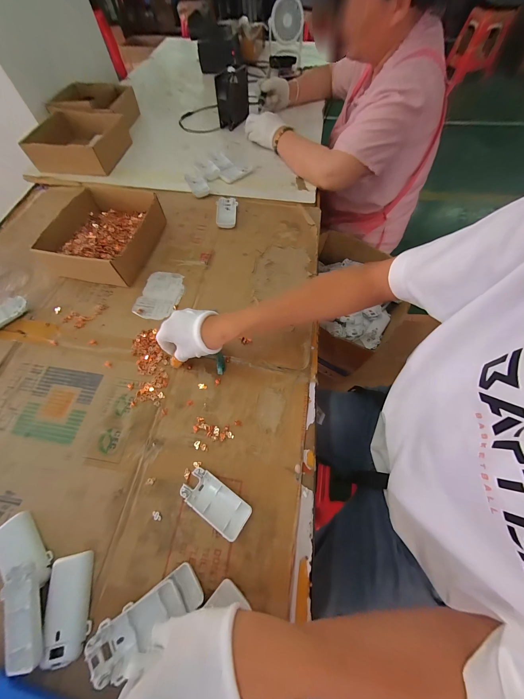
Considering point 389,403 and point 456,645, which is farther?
point 389,403

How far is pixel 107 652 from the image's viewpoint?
0.868 feet

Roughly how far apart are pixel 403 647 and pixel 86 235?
0.75m

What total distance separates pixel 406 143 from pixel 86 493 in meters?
0.96

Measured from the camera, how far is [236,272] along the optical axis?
1.752ft

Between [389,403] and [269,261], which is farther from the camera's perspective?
[269,261]

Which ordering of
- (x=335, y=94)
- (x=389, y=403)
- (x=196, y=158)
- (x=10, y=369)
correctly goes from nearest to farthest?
(x=389, y=403)
(x=10, y=369)
(x=196, y=158)
(x=335, y=94)

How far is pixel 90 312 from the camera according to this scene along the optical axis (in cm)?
48.5

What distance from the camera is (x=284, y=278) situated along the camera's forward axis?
53.0cm

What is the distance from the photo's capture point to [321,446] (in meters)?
0.54

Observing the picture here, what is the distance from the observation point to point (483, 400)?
0.24m

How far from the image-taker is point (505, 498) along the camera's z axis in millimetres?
215

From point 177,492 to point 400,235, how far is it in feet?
3.14

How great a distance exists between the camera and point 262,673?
20.3 centimetres

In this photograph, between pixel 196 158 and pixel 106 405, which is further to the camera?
pixel 196 158

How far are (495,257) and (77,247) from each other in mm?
643

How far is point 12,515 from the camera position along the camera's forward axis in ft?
1.10

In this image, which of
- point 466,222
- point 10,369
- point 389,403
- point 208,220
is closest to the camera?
point 389,403

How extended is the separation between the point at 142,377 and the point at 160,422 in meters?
0.08

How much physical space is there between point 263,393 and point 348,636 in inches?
10.95

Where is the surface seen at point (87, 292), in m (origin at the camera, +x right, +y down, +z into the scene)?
(-0.351, -0.114, 0.506)

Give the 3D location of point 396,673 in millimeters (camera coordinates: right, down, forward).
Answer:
(119, 286, 222)

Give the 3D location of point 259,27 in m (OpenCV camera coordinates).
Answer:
(-0.010, -1.237, 0.964)
